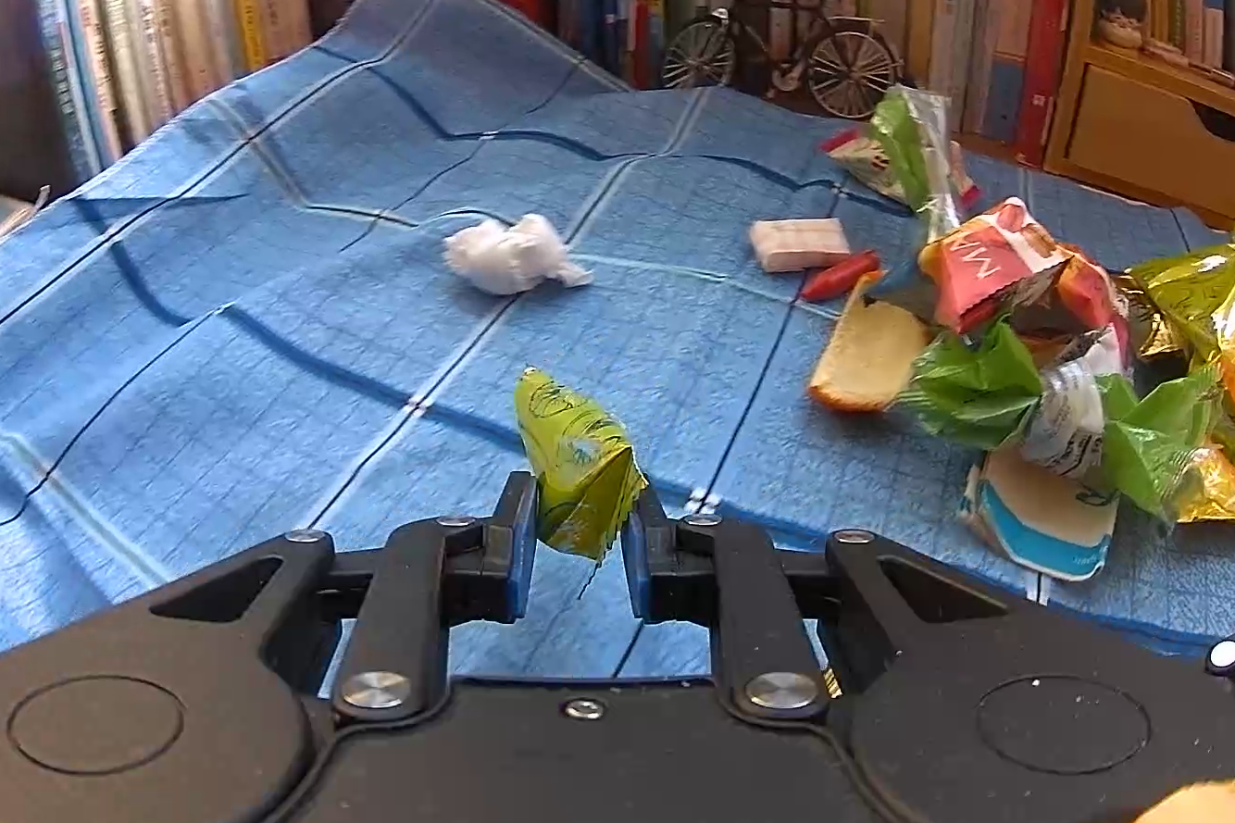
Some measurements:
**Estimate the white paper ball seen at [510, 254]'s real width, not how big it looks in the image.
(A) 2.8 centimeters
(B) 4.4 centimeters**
(A) 2.8 centimeters

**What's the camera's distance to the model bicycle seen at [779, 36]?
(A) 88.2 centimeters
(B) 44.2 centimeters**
(B) 44.2 centimeters

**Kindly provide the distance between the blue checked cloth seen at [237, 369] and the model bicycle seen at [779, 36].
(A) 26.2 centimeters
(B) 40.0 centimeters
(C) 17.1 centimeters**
(B) 40.0 centimeters

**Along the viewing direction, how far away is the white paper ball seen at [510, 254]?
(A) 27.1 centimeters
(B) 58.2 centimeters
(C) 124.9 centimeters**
(A) 27.1 centimeters

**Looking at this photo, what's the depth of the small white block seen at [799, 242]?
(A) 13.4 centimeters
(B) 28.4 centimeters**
(B) 28.4 centimeters

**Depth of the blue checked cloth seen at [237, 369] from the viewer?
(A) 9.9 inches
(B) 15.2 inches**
(A) 9.9 inches

